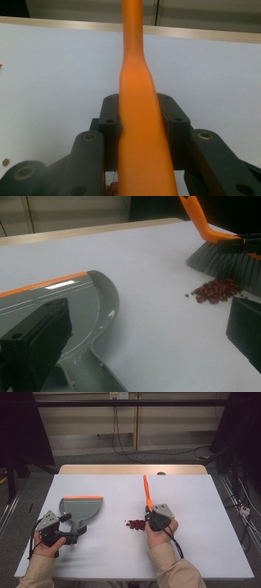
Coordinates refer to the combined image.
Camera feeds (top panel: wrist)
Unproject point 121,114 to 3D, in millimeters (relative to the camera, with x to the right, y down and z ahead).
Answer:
(-4, 8, 85)

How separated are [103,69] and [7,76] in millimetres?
127

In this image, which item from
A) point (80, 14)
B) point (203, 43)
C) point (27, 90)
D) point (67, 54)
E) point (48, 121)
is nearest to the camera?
point (48, 121)

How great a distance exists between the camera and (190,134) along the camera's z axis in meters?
0.07

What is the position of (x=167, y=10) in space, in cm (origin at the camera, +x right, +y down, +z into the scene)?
(26.3, -62.0, 127.6)

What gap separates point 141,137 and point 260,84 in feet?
0.71

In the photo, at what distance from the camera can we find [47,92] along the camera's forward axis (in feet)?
0.66

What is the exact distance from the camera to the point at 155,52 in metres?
0.28

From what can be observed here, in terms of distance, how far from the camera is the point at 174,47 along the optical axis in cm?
29.0

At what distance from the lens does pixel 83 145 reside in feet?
0.21

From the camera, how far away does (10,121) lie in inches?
6.61

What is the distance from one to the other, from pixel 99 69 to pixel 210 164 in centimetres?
20.6

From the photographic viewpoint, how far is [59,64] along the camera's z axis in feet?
0.81

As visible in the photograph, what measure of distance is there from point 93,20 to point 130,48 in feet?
4.50

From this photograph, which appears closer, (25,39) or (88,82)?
(88,82)

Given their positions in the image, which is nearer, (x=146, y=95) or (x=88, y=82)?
(x=146, y=95)

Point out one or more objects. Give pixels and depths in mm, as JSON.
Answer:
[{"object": "handle", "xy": [139, 114], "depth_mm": 83}]

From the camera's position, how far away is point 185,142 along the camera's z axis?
0.08m
